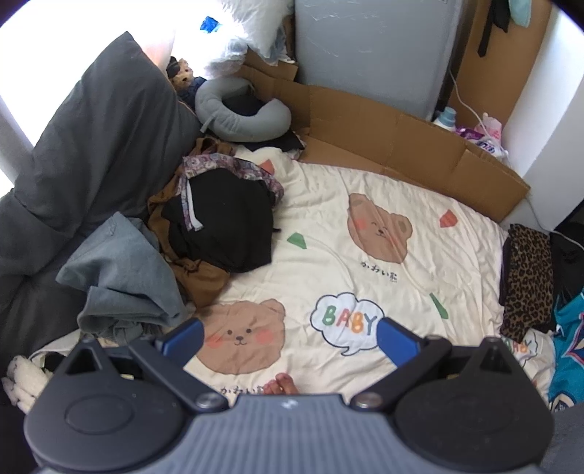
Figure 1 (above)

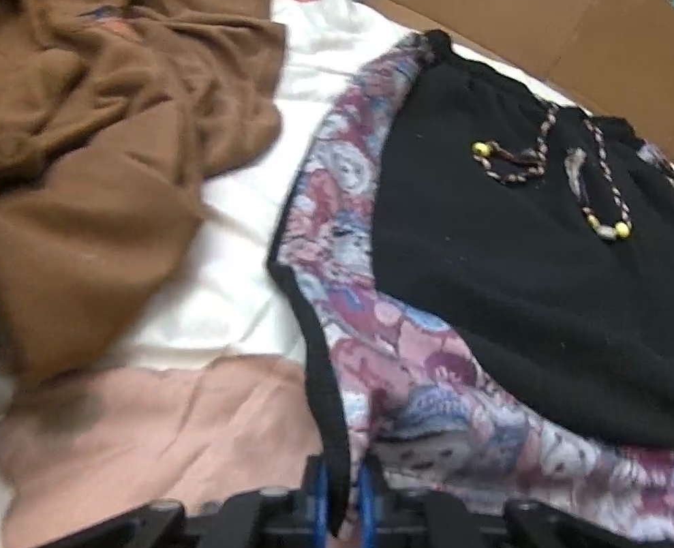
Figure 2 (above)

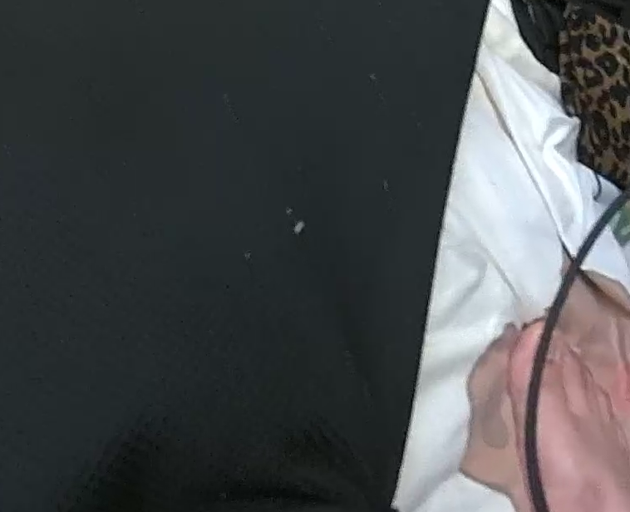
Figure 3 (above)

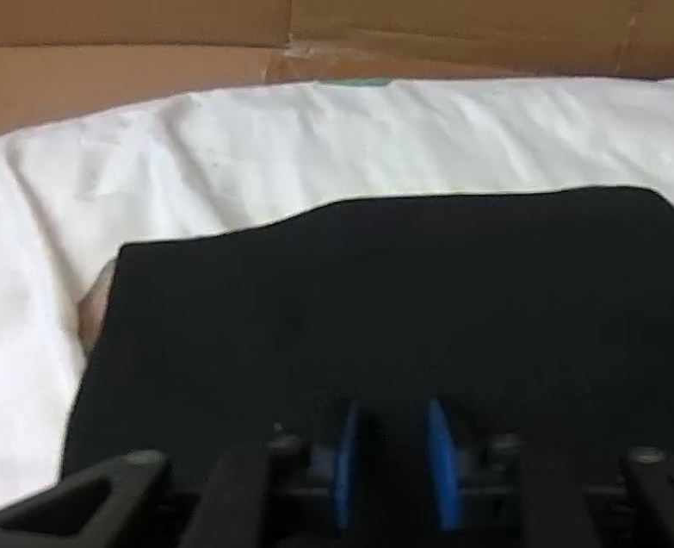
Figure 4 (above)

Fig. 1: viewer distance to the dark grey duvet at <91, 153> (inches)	18.7
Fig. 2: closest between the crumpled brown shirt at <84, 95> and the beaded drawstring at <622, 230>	crumpled brown shirt
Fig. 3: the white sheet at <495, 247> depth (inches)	11.7
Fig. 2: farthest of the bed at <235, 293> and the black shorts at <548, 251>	black shorts
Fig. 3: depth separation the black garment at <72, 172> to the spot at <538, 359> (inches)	4.7
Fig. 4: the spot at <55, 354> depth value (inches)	7.4
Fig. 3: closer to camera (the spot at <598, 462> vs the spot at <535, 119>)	spot at <598, 462>
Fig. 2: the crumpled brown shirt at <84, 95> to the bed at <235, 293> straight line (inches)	6.2
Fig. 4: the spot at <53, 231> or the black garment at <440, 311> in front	black garment at <440, 311>
